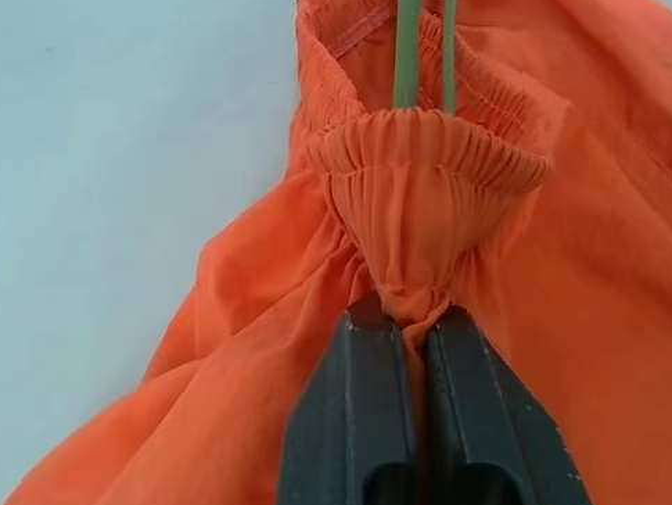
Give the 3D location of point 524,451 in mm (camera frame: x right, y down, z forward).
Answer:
(22, 23, 61)

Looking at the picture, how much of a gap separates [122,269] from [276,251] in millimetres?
123

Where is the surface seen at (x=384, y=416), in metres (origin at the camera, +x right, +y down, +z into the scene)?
(0.006, 0.019, 0.063)

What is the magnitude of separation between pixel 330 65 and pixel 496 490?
95 millimetres

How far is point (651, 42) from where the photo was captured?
0.544 ft

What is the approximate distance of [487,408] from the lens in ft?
0.214

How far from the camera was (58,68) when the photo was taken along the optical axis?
0.863 feet

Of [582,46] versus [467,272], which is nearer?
[467,272]

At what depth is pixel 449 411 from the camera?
0.065m

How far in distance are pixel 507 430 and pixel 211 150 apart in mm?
191

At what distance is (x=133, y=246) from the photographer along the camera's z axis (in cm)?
22.6

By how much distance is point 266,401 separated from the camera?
0.088m

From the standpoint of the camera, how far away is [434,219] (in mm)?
79

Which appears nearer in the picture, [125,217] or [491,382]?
[491,382]

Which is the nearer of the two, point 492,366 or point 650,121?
point 492,366

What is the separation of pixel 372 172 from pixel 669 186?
4.49 inches

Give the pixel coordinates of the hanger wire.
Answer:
(409, 32)

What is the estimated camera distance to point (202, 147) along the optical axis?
23.0cm
